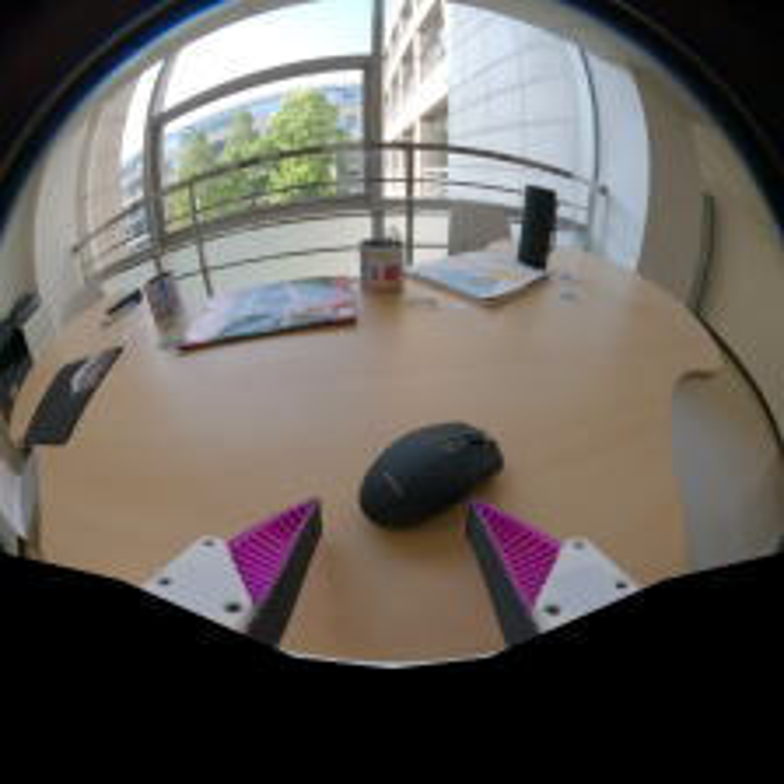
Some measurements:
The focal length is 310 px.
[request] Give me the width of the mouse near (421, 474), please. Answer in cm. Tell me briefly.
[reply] Edge to edge, the mouse near (421, 474) spans 6cm.
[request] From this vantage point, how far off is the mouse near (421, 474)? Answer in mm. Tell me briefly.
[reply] The mouse near (421, 474) sits 188mm from the camera.
